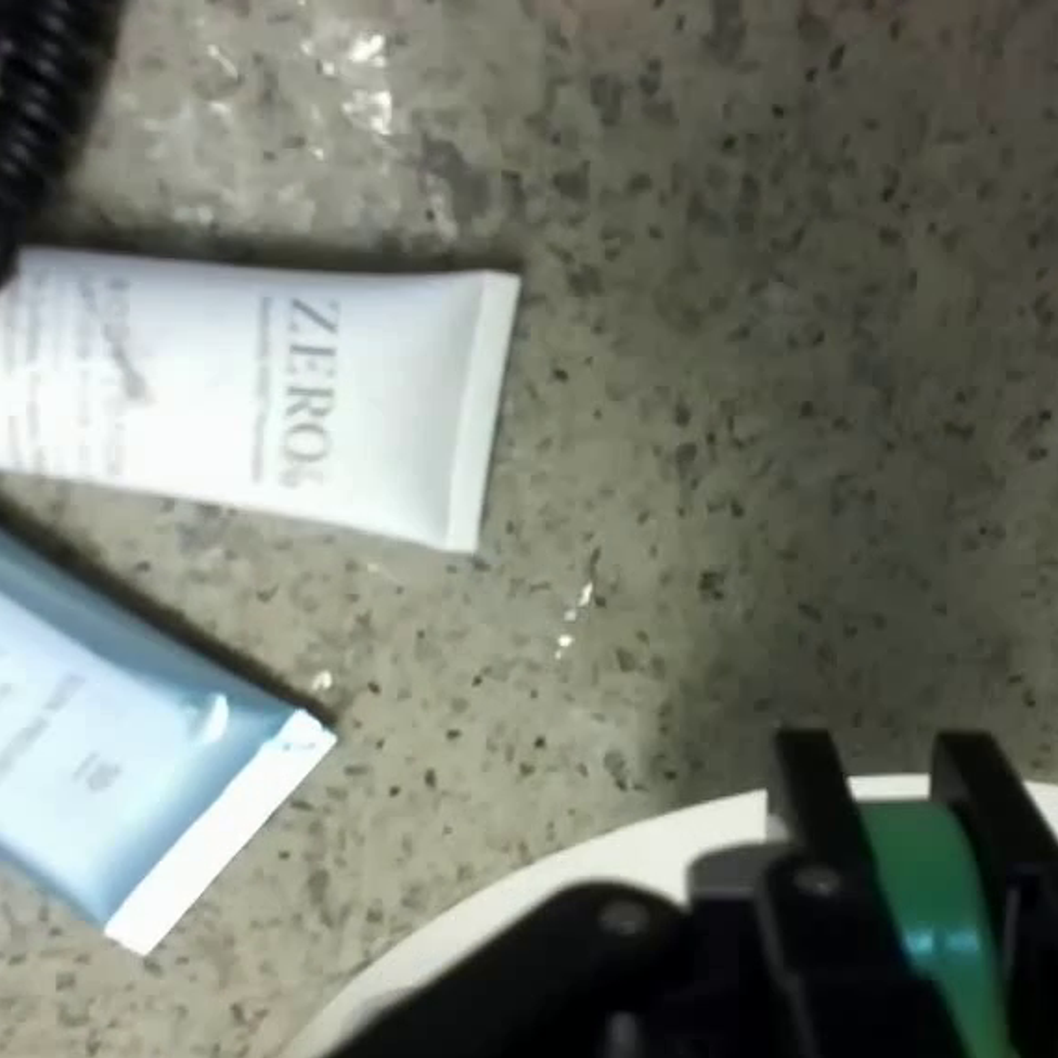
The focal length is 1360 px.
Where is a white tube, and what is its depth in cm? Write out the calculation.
Location: (277, 392)
Edge pixels: (55, 478), (92, 253)
Apparent span = √((92 − 55)² + (478 − 253)²) = 228 px
Actual span ≈ 3.2 cm
Depth = focal length × actual span / apparent span = 1360 × 3.2 / 228 = 19.1 cm
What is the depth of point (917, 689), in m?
0.248
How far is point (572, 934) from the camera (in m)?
0.117
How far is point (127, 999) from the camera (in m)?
0.272
